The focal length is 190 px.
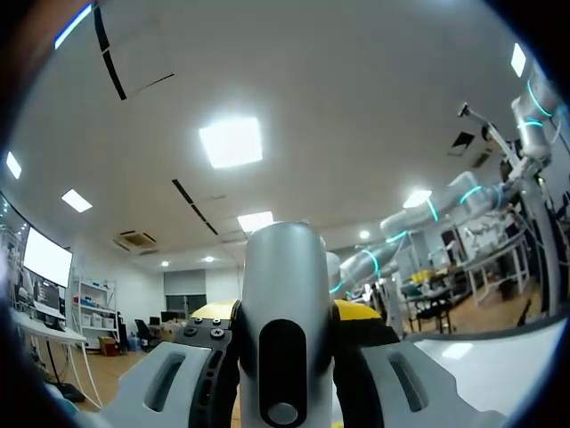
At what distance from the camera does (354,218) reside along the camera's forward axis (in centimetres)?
403.4

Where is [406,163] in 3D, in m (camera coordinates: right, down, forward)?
(1.937, -0.946, 2.590)

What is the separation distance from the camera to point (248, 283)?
0.095m

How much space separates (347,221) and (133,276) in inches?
225.05

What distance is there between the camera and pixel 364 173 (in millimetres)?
2711

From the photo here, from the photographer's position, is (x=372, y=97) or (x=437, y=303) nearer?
(x=372, y=97)

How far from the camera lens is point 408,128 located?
6.358 ft

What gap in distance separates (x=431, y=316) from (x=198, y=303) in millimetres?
5364

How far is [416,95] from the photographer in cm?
146.9

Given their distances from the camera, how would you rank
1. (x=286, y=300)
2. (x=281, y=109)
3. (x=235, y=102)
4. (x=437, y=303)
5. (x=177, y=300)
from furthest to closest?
(x=177, y=300) > (x=437, y=303) > (x=281, y=109) > (x=235, y=102) > (x=286, y=300)

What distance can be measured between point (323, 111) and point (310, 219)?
7.630 feet

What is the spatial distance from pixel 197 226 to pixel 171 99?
7.759 feet

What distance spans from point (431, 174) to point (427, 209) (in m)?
3.395

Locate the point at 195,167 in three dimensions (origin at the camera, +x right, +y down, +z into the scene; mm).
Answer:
(-1113, -636, 1979)

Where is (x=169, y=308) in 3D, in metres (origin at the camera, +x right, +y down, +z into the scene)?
(-3.626, 2.668, 4.420)

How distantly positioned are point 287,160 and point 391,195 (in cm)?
241.1

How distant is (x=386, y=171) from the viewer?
2.717 metres

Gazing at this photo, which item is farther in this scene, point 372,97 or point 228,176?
point 228,176

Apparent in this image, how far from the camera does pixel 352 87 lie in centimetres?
144.2

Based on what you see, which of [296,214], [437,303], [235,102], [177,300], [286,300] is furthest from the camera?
[177,300]

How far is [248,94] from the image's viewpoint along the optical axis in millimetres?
1374

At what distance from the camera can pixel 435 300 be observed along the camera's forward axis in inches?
70.15

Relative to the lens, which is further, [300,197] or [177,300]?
[177,300]
